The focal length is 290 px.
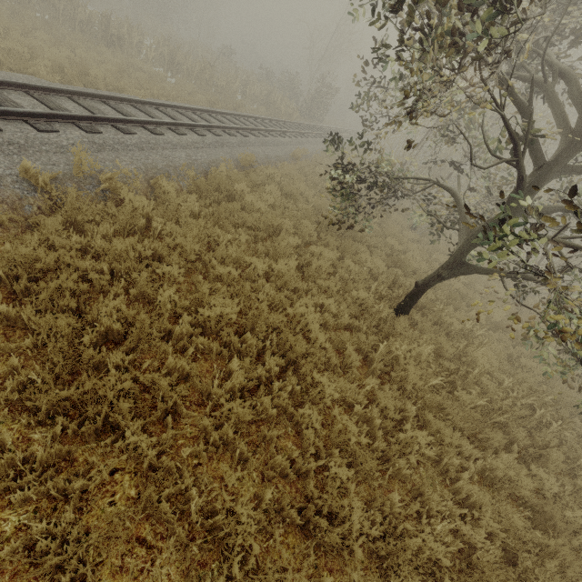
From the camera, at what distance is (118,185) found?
5.95 metres

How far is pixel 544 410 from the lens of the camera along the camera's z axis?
20.3 feet

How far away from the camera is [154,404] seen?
3.69 m

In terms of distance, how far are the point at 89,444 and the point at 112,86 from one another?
13928 mm

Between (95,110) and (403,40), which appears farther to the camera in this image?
(95,110)

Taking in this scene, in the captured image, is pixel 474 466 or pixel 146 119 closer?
pixel 474 466

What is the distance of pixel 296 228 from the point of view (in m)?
9.05

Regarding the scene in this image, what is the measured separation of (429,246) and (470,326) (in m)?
5.87

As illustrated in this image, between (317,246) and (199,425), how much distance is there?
5744 millimetres

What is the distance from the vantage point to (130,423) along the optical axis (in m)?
3.00

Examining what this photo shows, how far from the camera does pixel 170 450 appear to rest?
3.39 m

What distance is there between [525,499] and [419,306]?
16.1 feet

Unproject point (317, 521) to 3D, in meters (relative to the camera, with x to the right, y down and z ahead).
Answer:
(0.30, 2.56, 3.23)

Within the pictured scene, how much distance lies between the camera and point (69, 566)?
7.21ft

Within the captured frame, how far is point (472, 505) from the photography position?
14.3 feet

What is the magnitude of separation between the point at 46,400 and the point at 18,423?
54cm

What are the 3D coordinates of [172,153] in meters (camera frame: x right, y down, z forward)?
(-3.48, -4.04, 8.54)

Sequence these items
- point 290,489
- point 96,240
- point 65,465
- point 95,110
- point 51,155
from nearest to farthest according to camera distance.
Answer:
point 65,465
point 290,489
point 96,240
point 51,155
point 95,110

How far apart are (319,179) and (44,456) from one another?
13.0 m

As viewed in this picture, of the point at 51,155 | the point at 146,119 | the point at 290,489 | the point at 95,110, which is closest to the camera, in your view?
the point at 290,489

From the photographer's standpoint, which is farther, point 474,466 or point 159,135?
point 159,135

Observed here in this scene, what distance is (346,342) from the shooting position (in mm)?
5719

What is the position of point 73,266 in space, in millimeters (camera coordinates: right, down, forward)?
(-3210, -355, 4289)
